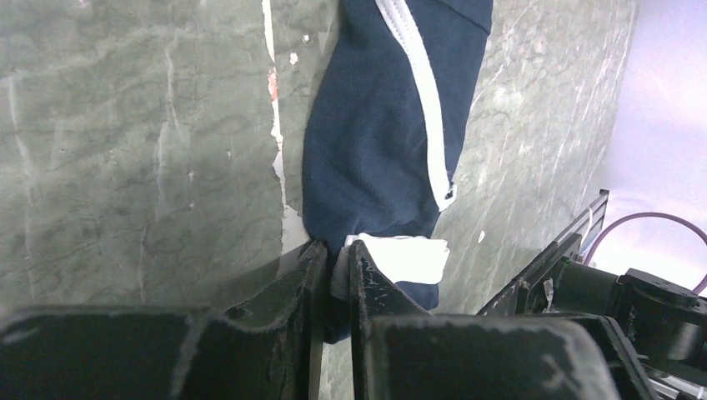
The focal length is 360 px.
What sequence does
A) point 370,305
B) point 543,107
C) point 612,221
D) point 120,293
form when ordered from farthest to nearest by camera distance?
point 612,221, point 543,107, point 120,293, point 370,305

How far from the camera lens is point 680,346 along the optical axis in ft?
1.061

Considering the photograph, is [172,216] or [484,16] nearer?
[172,216]

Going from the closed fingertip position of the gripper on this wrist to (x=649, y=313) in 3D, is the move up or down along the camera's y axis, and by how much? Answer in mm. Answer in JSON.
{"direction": "down", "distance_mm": 89}

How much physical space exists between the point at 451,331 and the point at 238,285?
10.9 centimetres

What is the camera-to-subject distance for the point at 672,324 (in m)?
0.327

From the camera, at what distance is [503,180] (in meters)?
0.278

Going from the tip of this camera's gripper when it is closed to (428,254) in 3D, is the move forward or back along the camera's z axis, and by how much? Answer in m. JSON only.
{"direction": "forward", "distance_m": 0.022}

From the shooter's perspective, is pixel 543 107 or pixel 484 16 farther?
pixel 543 107

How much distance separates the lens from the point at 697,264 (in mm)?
551

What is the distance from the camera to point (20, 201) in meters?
0.081

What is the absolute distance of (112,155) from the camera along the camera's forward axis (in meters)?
0.092

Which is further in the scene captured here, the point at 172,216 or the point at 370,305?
the point at 172,216

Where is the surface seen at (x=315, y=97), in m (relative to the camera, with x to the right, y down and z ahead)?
(-0.014, -0.039, 0.134)

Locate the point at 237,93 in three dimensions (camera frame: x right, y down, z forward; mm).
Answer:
(-36, -34, 112)

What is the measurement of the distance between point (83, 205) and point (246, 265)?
5.3 cm

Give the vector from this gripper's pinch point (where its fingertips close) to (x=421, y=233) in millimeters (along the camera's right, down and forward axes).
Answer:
(40, -2, 30)

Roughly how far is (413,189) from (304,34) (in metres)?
0.082

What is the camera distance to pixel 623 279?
378mm

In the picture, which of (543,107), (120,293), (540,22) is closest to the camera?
(120,293)

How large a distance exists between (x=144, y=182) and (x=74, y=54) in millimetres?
34

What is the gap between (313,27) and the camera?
0.414 feet

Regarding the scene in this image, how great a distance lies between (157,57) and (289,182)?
0.058 meters

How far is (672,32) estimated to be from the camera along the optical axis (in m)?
0.508

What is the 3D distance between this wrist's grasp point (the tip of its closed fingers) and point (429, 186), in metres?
0.054

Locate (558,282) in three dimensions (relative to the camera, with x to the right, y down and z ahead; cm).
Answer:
(23.9, 9.3, 41.5)
